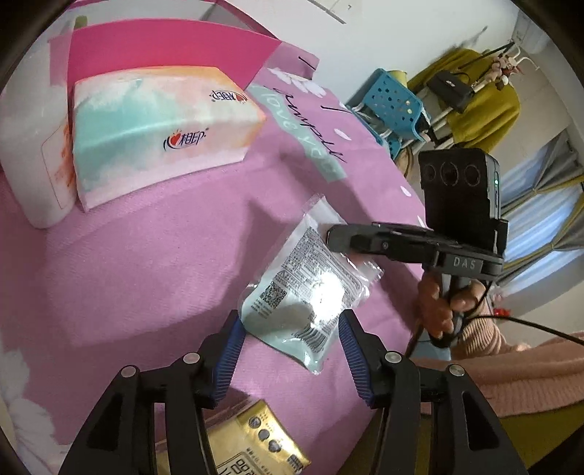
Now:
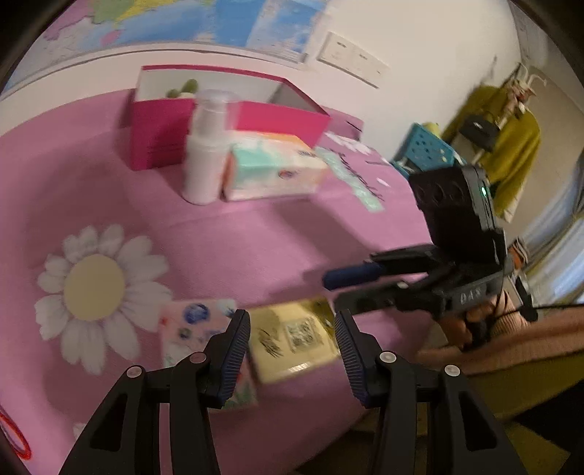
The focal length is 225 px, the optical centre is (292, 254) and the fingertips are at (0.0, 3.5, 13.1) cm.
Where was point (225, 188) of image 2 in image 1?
[77, 191]
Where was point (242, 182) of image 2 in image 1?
[95, 175]
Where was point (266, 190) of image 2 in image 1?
[144, 176]
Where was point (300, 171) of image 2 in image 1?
[212, 129]
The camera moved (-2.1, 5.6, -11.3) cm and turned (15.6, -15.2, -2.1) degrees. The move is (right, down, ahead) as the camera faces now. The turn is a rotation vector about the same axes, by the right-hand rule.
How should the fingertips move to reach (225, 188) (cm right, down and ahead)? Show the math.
In image 1: (77, 191)
Lens distortion: too large to triangulate
Depth by eye ~ 22.8 cm
Right of the camera ~ -7.3 cm
Down from the camera ~ -7.1 cm
From the fingertips = (right, down, depth) - fingertips = (-7.3, -7.1, 22.8) - (0.0, 3.5, 13.1) = (-7.3, -10.6, 9.7) cm
Would the fingertips close on that exact spot? no
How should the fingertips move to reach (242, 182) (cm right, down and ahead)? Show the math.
In image 1: (95, 175)
Lens distortion: too large to triangulate
Depth by eye ~ 21.7 cm
Right of the camera ~ -5.1 cm
Down from the camera ~ -7.3 cm
From the fingertips = (right, down, depth) - fingertips = (-5.1, -7.3, 21.7) - (0.0, 3.5, 13.1) = (-5.1, -10.8, 8.6) cm
Would the fingertips close on that exact spot? no
